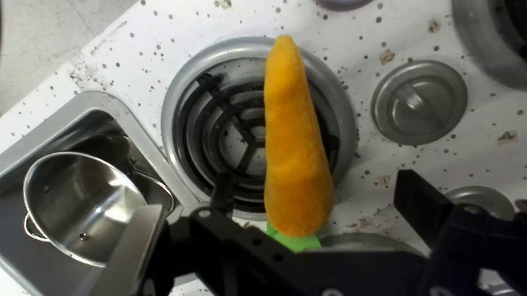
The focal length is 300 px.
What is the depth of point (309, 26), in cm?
18.2
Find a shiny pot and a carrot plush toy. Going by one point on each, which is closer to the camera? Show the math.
Shiny pot: pixel (78, 197), depth ≈ 34.0 cm
Carrot plush toy: pixel (294, 144), depth ≈ 16.9 cm
Comparison: 16.9 < 34.0
Closer to the camera: carrot plush toy
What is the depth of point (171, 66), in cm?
20.7
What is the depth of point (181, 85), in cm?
20.3
